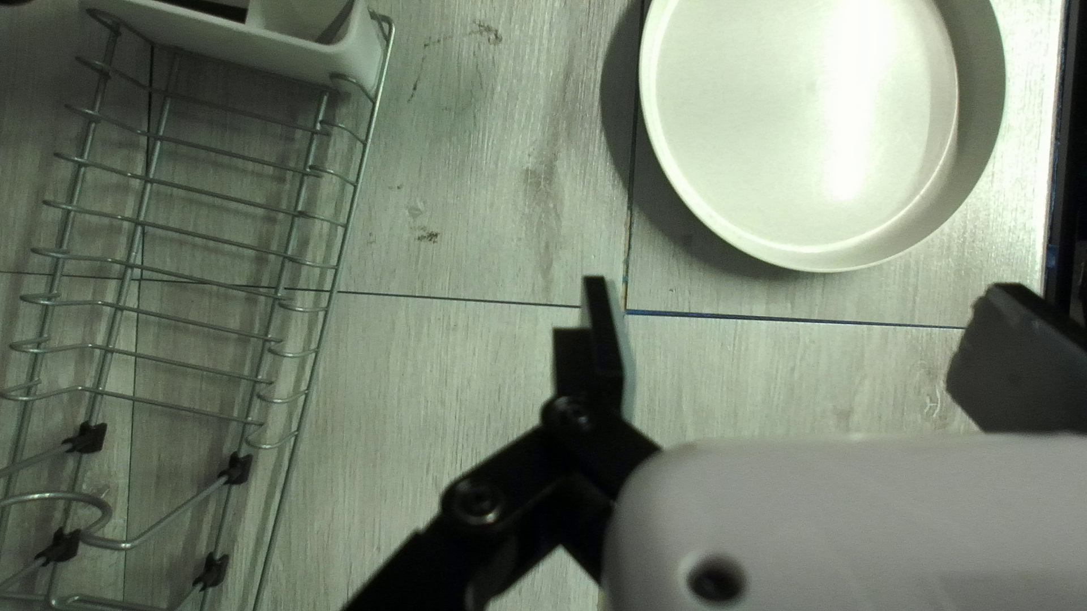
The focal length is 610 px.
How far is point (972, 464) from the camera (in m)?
0.077
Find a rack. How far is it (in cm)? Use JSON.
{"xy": [187, 251], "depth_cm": 38.5}
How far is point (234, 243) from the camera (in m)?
0.386
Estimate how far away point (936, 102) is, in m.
0.429
